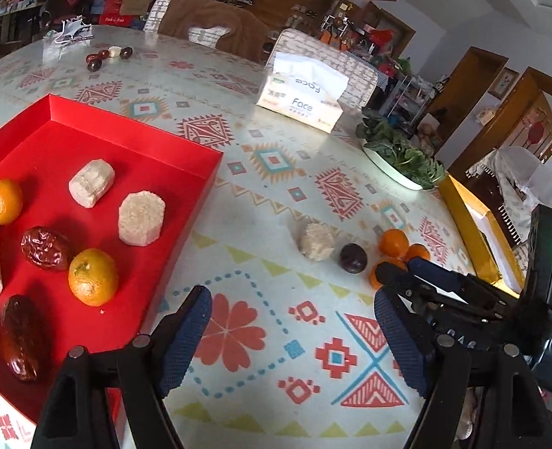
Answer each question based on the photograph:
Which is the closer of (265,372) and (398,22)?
(265,372)

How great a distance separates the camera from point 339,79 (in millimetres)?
369

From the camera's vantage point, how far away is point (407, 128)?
3.251m

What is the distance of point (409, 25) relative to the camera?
2.963 m

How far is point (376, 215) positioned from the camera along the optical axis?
0.310 m

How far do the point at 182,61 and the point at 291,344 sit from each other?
0.526 meters

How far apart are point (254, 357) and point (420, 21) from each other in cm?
526.1

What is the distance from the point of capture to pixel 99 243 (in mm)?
144

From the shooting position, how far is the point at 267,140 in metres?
0.318

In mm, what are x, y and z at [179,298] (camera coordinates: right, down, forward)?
(-64, 48, 152)

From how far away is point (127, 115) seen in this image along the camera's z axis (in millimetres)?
242

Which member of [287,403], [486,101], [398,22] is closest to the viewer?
[287,403]

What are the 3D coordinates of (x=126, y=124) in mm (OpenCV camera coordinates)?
(-139, -90, 189)

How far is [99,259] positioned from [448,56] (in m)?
4.856

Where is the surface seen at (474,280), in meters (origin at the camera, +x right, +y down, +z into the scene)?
(0.188, 0.055, 0.180)

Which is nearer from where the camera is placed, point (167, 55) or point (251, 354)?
point (251, 354)

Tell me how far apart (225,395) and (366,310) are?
140 millimetres

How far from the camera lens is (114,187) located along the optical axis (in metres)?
0.176

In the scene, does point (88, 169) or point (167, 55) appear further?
point (167, 55)

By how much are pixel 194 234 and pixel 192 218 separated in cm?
2.2

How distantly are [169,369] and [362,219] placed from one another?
0.879ft

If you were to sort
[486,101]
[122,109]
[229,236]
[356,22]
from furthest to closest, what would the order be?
1. [356,22]
2. [486,101]
3. [122,109]
4. [229,236]

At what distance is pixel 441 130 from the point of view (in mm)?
2821
